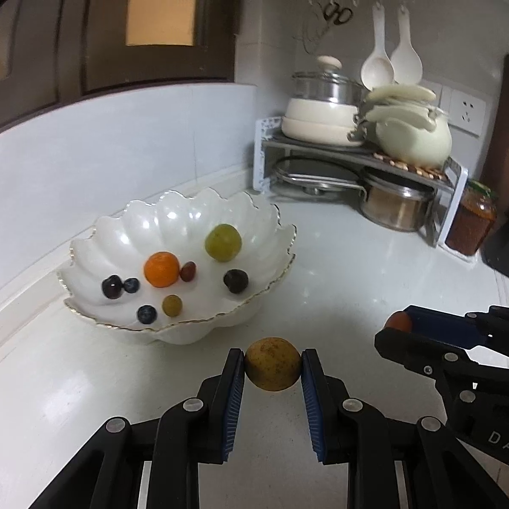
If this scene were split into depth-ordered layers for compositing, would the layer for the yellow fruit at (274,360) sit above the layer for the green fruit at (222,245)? yes
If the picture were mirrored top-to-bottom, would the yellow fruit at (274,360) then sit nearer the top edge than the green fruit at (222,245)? yes
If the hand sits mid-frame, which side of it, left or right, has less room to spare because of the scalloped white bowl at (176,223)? left
